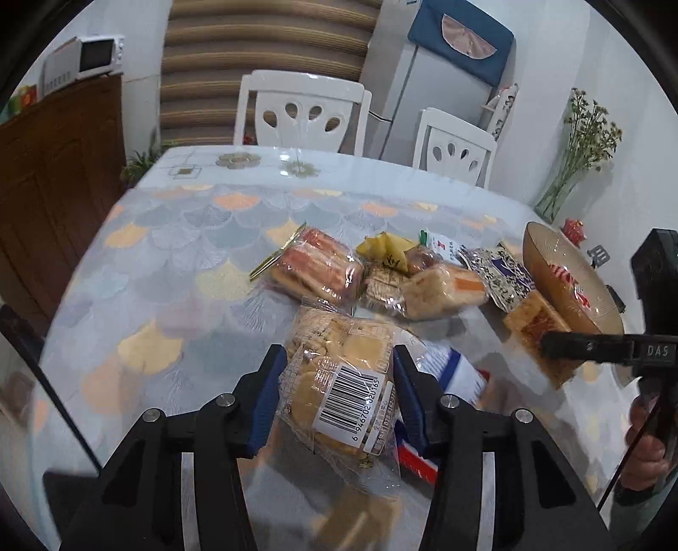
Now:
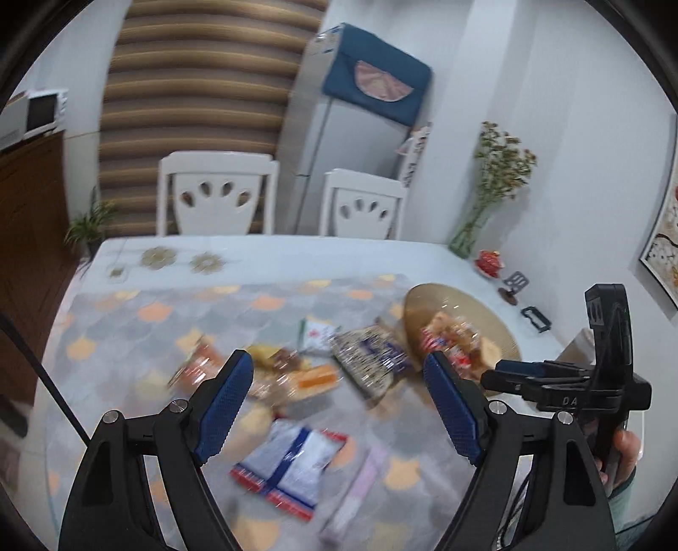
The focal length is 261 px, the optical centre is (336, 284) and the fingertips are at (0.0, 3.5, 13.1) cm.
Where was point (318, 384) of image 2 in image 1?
[469, 289]
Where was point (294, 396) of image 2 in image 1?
[451, 297]
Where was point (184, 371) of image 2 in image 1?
[279, 259]
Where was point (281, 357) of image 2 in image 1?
[418, 254]
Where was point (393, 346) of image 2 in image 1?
[525, 272]
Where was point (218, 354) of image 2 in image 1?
[331, 244]
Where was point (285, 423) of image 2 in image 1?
[423, 342]
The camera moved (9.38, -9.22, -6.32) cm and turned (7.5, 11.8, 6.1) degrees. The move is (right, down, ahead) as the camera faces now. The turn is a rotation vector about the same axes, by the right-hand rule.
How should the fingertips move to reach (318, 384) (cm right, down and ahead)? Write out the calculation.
In image 1: (469, 289)
Lens distortion: too large to triangulate
Estimated depth ~ 28.3 cm
Right of the camera ~ -2.1 cm
Down from the camera ~ 11.4 cm
From the fingertips = (right, down, depth) - fingertips = (-2.1, 11.4, 28.3) - (0.0, 3.5, 13.1) = (-2.1, 7.9, 15.2) cm
Would closing now pinch that exact spot? no
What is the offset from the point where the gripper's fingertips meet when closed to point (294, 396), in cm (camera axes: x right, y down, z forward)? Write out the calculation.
In image 1: (451, 297)
Lens distortion: too large to triangulate
Estimated depth ~ 25.9 cm
Right of the camera ~ -4.6 cm
Down from the camera ~ 12.1 cm
From the fingertips = (right, down, depth) - fingertips = (-4.6, 12.1, 25.9) - (0.0, 3.5, 13.1) = (-4.6, 8.6, 12.8) cm
Would closing now pinch that exact spot? no
